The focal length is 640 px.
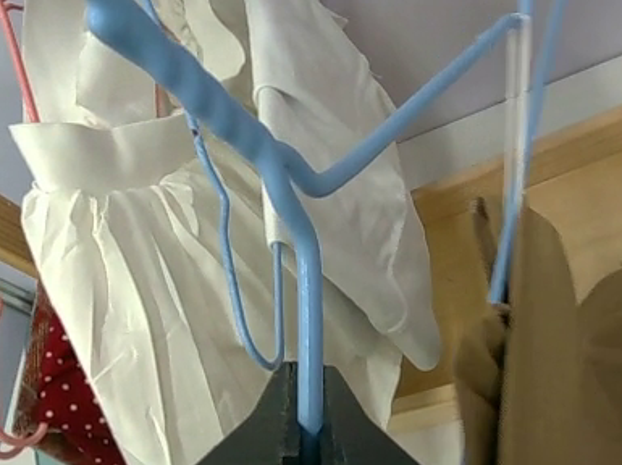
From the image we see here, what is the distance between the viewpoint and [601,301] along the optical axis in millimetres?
509

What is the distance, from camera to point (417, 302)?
40.0cm

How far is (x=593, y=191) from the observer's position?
1.997 ft

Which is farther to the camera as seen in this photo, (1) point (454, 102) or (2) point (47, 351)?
(1) point (454, 102)

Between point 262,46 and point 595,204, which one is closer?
point 262,46

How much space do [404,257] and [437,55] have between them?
1.179 feet

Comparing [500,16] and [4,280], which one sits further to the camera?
[4,280]

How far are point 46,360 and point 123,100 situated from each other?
155 mm

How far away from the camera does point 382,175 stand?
1.314 ft

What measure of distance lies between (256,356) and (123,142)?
130 millimetres

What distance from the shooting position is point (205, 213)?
13.76 inches

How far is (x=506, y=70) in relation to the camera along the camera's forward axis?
696 mm

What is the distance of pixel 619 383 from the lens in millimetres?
455

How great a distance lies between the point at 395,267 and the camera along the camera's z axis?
38.2 centimetres

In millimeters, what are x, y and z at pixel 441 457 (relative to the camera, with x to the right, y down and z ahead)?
(119, 205, 556)

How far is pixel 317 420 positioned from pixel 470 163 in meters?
0.643

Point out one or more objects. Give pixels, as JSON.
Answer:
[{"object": "thin blue wire hanger", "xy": [307, 309]}]

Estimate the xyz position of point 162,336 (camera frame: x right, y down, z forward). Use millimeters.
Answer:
(-71, 50, 299)
